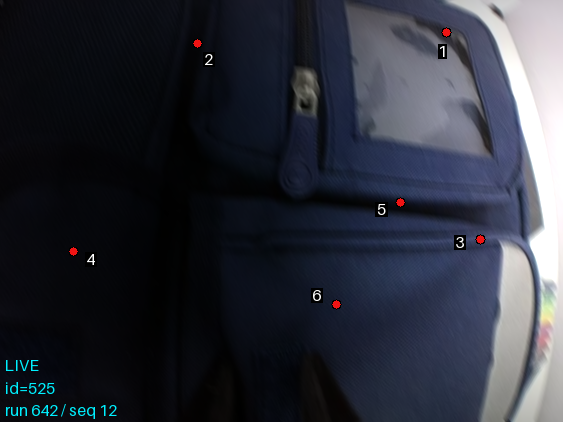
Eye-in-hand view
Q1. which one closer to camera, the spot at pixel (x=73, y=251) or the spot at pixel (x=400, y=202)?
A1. spot at pixel (x=73, y=251)

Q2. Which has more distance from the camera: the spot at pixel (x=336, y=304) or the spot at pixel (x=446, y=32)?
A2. spot at pixel (x=446, y=32)

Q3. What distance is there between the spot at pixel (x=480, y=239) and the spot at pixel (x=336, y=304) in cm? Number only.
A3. 7.6

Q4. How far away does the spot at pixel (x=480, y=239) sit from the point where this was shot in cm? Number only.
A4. 11.4

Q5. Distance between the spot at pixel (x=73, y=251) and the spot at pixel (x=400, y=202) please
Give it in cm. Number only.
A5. 11.4

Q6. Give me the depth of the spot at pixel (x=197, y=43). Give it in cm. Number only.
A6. 10.3

